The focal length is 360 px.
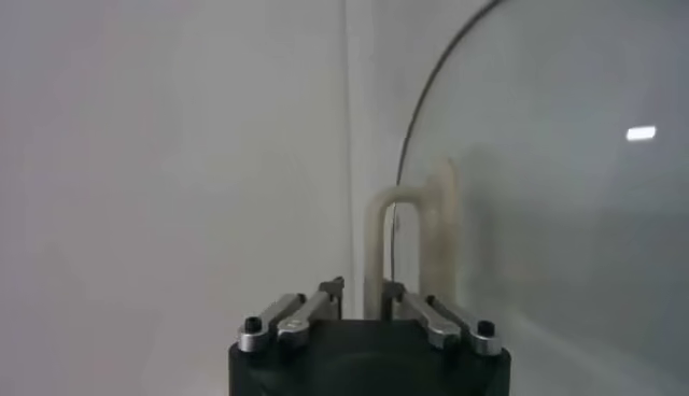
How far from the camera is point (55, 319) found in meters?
0.506

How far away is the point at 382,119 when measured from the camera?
0.408 metres

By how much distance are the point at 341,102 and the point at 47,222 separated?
453mm

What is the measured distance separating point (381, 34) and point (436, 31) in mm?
130

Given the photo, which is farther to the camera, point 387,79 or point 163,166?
point 163,166

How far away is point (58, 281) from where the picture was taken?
1.644 ft

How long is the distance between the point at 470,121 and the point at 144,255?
0.492m

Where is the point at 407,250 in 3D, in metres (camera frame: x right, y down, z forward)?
(0.064, 0.053, 0.371)

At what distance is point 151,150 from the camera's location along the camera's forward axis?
506 mm

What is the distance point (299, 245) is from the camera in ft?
1.839

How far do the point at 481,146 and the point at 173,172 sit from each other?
443 millimetres

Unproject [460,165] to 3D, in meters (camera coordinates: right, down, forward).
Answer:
(0.083, -0.025, 0.258)

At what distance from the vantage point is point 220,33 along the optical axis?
508 mm

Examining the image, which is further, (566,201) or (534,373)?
(534,373)

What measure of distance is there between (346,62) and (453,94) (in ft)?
1.055

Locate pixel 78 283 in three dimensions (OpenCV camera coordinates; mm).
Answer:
(-387, 121, 506)

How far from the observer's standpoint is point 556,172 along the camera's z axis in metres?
0.176

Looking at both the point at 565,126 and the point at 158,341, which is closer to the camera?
the point at 565,126

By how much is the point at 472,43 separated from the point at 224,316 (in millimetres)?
508

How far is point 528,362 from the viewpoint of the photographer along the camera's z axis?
0.204 m

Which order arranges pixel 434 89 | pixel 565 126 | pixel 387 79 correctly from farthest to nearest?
pixel 387 79 → pixel 434 89 → pixel 565 126

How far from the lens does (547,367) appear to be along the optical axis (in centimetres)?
19.0

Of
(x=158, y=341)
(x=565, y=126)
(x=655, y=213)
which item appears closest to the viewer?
(x=655, y=213)
